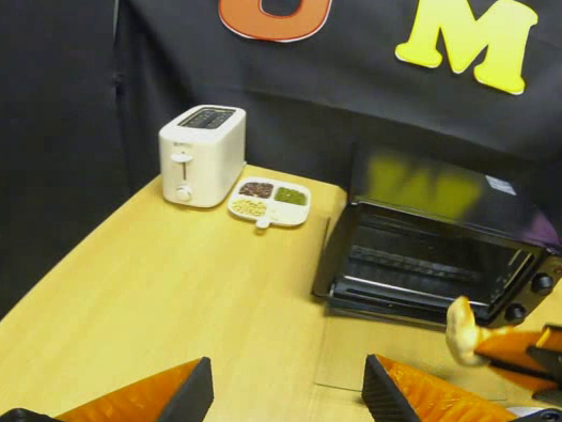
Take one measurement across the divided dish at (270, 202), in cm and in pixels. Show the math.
Actual span ≈ 15.1 cm
Opposite edges: (228, 198), (310, 208)
Apparent span = √((310 - 228)² + (208 - 198)²) = 83 px
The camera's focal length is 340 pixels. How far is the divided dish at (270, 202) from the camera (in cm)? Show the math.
Distance = focal length × actual span / apparent span = 340 × 15.1 / 83 = 61.9 cm
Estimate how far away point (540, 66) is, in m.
0.589
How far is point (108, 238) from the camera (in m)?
0.481
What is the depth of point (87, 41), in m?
0.540
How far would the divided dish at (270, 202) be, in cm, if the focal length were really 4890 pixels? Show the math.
Distance = focal length × actual span / apparent span = 4890 × 15.1 / 83 = 889.6 cm
